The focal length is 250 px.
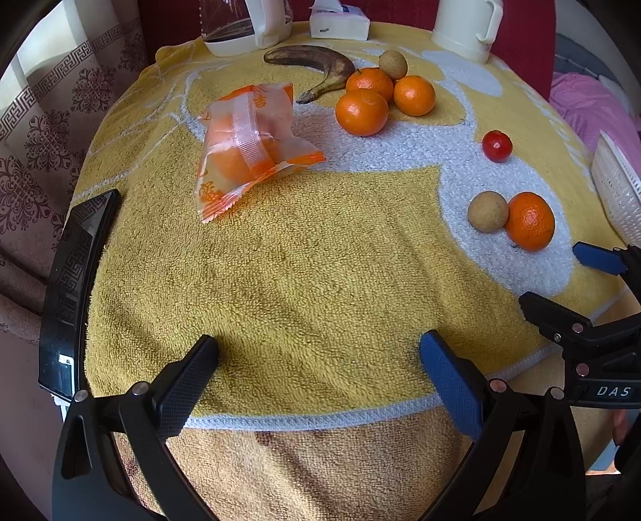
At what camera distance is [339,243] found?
129 mm

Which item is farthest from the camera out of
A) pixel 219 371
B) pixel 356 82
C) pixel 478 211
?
pixel 356 82

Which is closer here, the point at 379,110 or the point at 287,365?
the point at 287,365

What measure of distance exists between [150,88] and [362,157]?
0.344 metres

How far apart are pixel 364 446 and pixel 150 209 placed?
0.640 ft

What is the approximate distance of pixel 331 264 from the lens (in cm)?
12.3

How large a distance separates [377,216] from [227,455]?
152mm

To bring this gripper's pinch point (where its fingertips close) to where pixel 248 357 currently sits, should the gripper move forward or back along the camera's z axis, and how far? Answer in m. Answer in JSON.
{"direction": "back", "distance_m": 0.025}

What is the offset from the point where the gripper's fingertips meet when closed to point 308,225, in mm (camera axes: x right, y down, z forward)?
(-5, -57, 5)

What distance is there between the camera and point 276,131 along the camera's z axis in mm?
117

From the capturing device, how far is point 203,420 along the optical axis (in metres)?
0.092

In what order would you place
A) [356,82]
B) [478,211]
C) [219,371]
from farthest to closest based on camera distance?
[356,82] > [478,211] > [219,371]

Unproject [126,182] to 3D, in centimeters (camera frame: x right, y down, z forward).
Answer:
(-16.7, -7.2, 15.8)

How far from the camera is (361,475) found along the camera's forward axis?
84mm

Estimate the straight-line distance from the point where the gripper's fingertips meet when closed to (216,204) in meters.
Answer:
0.091

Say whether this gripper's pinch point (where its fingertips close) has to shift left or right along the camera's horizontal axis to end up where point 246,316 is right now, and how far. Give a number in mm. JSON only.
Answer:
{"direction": "left", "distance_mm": 34}

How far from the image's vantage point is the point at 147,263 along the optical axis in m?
0.124

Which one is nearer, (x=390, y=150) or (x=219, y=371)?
(x=219, y=371)

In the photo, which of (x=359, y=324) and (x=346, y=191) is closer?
(x=359, y=324)

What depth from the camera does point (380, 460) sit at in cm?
8.7

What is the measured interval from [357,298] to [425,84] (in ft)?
0.613

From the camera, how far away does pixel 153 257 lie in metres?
0.126

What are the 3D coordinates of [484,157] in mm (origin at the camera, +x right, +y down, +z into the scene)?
(141, -90, 160)

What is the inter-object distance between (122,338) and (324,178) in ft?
0.510

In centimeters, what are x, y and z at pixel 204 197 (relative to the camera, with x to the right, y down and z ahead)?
(-6.6, -3.9, 12.9)

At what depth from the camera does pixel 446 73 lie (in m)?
0.223

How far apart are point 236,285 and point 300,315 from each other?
1.41 inches
